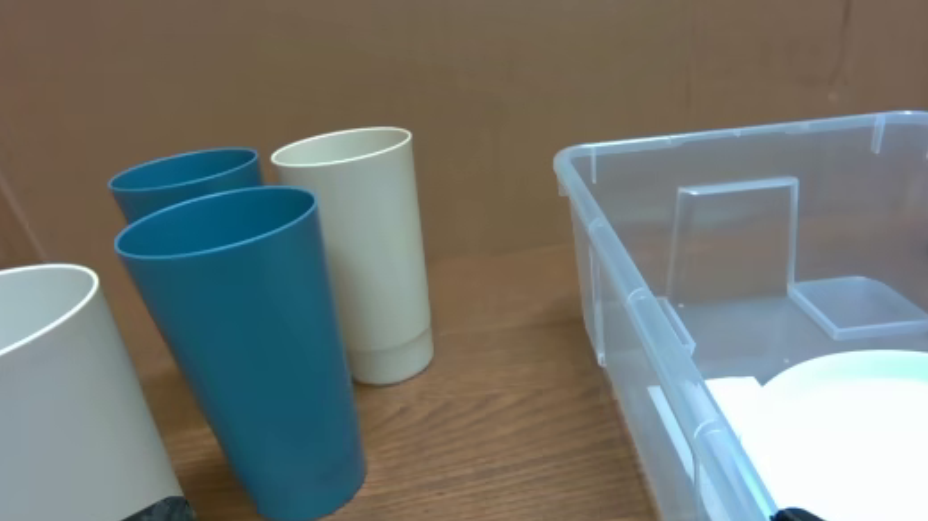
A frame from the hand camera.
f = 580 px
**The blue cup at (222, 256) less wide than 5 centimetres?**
no

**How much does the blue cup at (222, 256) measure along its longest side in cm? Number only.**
18

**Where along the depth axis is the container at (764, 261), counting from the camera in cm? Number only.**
46

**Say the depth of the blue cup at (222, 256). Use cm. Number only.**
23

